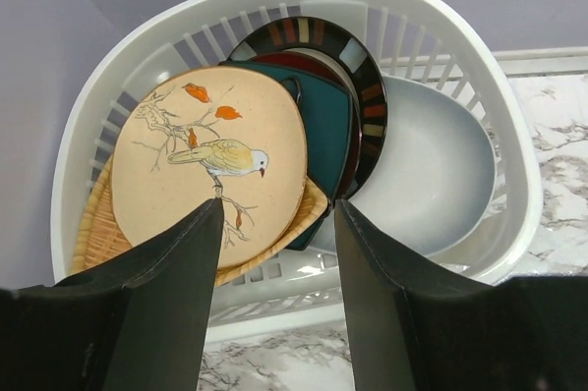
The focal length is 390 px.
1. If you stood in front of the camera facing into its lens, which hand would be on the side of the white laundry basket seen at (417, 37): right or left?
left
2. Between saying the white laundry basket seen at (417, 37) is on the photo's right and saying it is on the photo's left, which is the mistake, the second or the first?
the second
